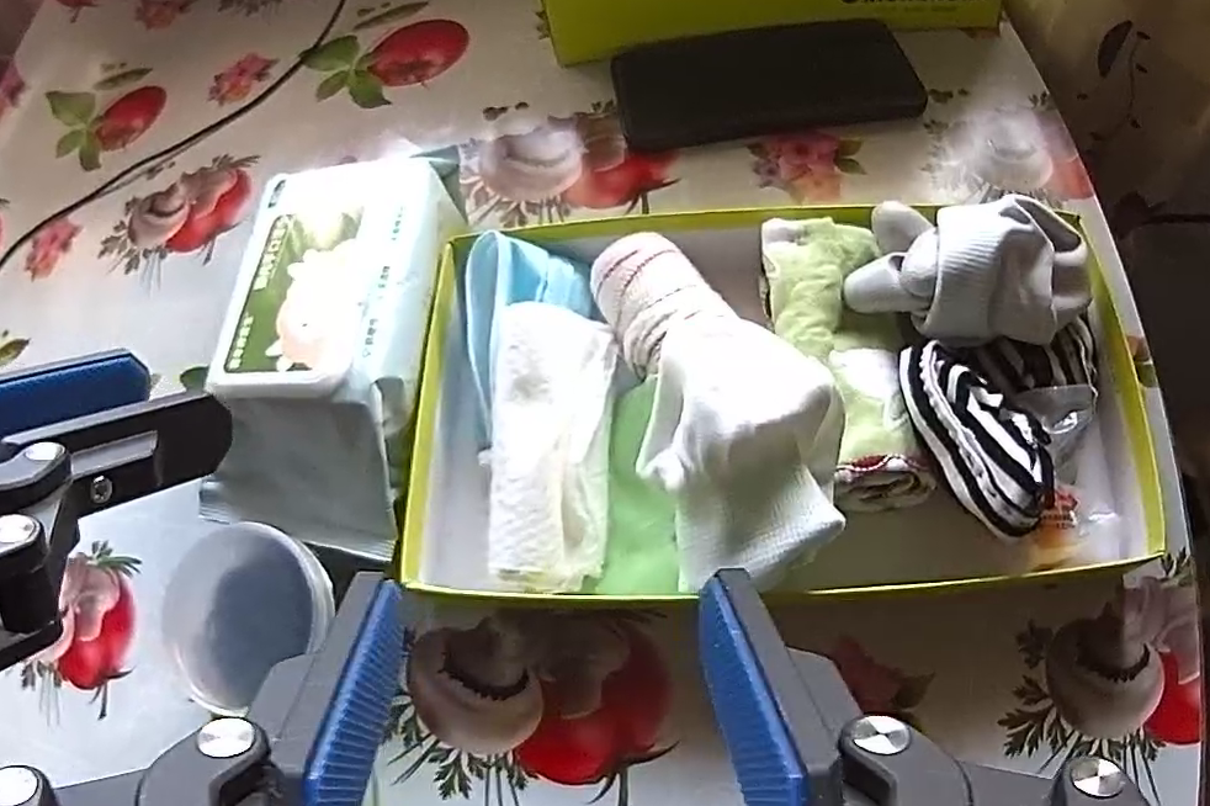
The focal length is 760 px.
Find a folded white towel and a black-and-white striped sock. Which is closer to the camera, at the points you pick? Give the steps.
Folded white towel: pixel (548, 445), depth ≈ 26.4 cm
Black-and-white striped sock: pixel (980, 433), depth ≈ 21.7 cm
Comparison: 21.7 < 26.4
Closer: black-and-white striped sock
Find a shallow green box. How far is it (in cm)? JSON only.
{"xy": [1136, 445], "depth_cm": 22.5}
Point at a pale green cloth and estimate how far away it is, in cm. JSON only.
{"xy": [807, 285], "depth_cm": 26.6}
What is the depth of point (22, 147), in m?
0.480
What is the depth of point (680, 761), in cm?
24.6
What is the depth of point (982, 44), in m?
0.358
